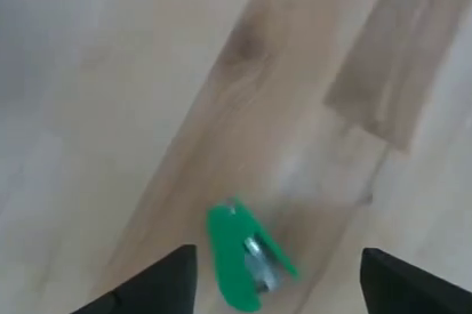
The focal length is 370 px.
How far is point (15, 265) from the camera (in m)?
0.14
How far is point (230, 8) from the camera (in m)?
0.14
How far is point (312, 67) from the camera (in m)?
0.15
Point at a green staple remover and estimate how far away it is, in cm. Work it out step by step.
Position in the image: (245, 259)
Opposite edges: (206, 216), (266, 291)
Apparent span = sqrt((266 - 206)^2 + (291 - 216)^2) = 96 px
Actual span ≈ 3.7 cm
Distance = focal length * actual span / apparent span = 370 * 3.7 / 96 = 14.3 cm
